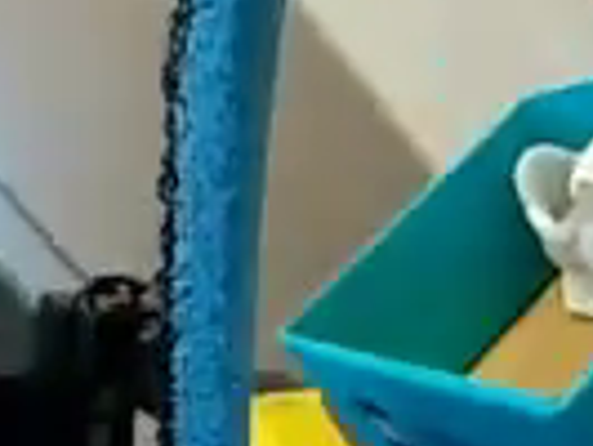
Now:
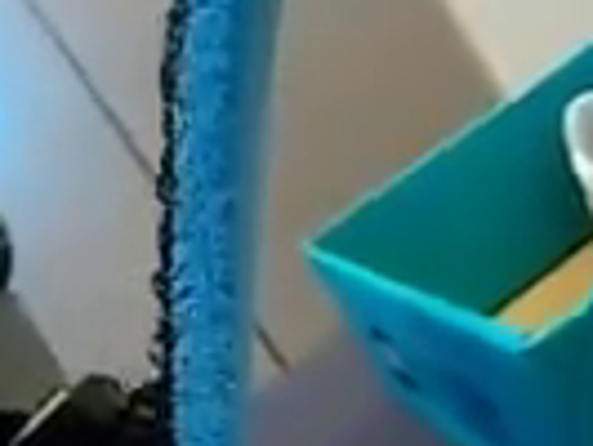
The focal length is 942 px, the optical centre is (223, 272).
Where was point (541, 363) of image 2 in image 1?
[565, 424]
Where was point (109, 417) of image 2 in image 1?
out of view
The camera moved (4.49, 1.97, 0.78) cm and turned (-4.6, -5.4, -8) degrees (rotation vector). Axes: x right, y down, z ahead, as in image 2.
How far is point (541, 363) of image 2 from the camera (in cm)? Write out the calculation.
Match in image 1: (565, 424)
Lens distortion: too large to triangulate
Estimated depth ≈ 33.9 cm
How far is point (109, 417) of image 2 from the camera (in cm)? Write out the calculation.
Match in image 1: out of view, so can't triangulate
Estimated depth ≈ 26.8 cm
